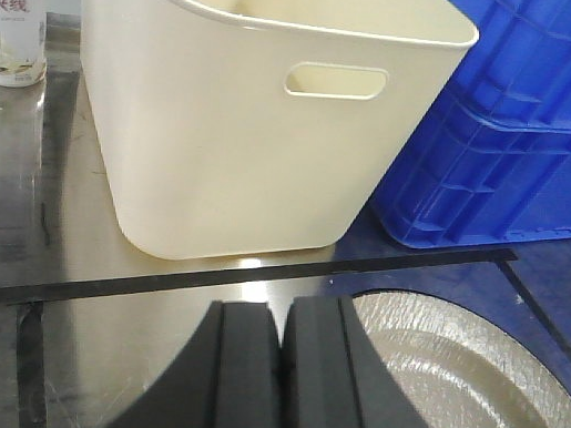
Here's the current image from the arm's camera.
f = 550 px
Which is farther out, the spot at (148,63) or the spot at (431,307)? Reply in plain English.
Comparing the spot at (431,307) and the spot at (148,63), the more distant object is the spot at (431,307).
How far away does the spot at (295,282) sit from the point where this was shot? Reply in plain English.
From the viewpoint of this photo, the spot at (295,282) is 51.1 cm away.
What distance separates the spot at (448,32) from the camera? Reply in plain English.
The depth at the spot at (448,32) is 44.0 cm.
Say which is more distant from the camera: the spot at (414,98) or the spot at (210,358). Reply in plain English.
Out of the spot at (414,98) and the spot at (210,358), the one further from the camera is the spot at (414,98).
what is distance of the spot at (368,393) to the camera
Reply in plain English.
Looking through the camera, the spot at (368,393) is about 8.4 cm away.
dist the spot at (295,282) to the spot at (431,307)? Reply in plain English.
The straight-line distance between the spot at (295,282) and the spot at (431,307) is 13.3 cm.
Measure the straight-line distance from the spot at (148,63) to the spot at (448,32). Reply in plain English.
Measured in 3D, the distance from the spot at (148,63) to the spot at (448,32) is 24.3 cm.
